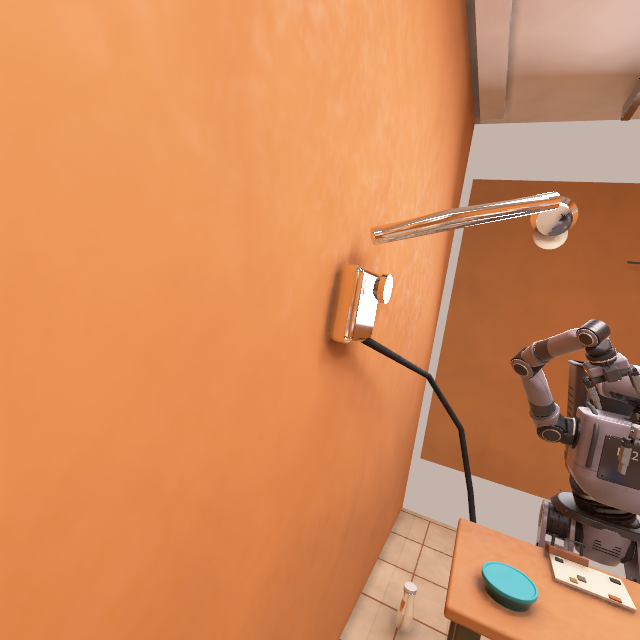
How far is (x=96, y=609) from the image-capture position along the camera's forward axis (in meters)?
0.414

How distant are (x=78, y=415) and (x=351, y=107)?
0.727 meters

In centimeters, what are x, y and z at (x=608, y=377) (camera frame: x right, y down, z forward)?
(77.4, 15.4, 101.6)

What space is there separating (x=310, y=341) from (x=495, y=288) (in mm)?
3113

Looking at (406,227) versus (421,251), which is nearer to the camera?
(406,227)

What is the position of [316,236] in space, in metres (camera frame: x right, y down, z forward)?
(-0.007, -0.161, 0.731)

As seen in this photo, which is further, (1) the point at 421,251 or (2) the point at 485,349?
(2) the point at 485,349

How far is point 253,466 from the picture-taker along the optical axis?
0.669m

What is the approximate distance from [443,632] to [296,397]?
5.420 feet

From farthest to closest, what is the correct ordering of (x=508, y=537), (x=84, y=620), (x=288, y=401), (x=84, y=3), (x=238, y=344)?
1. (x=508, y=537)
2. (x=288, y=401)
3. (x=238, y=344)
4. (x=84, y=620)
5. (x=84, y=3)

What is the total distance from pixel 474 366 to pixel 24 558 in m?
3.593

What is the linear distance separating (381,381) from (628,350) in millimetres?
2750

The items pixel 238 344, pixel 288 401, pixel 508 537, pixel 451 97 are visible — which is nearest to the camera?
pixel 238 344

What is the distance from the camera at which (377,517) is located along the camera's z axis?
1.872 meters

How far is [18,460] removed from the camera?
1.029 feet

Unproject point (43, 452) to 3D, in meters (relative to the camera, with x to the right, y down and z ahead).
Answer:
(-0.242, 0.116, 0.331)

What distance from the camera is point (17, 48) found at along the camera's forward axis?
0.265 metres

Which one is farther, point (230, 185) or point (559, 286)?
point (559, 286)

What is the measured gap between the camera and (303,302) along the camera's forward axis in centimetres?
73.1

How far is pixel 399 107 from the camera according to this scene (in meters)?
1.046

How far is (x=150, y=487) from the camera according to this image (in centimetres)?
45.4

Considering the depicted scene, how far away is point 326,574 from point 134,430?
3.572ft

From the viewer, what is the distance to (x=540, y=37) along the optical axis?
1.705 metres
